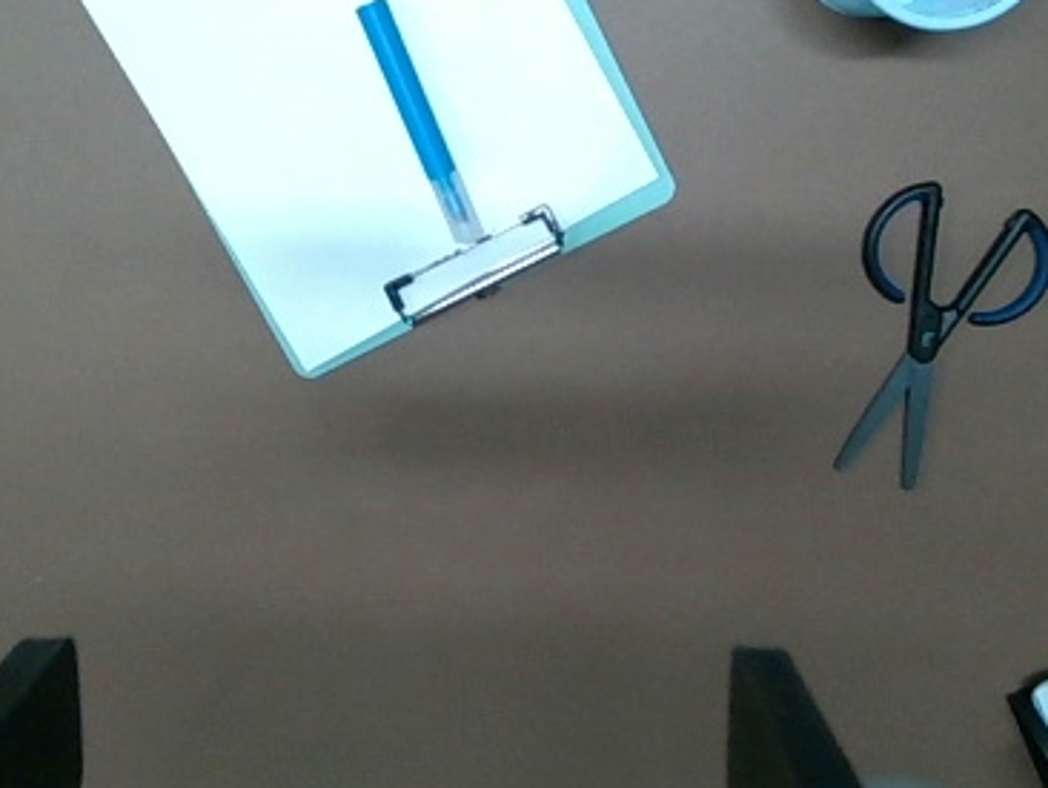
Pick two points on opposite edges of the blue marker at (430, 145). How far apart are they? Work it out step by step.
Actual size ≈ 13.0 cm
Opposite edges: (369, 1), (471, 241)
Size in the image = √((471 - 369)² + (241 - 1)²) = 261 px
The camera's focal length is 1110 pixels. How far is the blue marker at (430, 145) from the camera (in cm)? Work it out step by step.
Distance = focal length × actual size / size in the image = 1110 × 13.0 / 261 = 55.3 cm
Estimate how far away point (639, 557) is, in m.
0.609
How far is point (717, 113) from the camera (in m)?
0.560
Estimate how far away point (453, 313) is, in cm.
58.5
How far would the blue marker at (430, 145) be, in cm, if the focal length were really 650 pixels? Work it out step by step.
Distance = focal length × actual size / size in the image = 650 × 13.0 / 261 = 32.4 cm
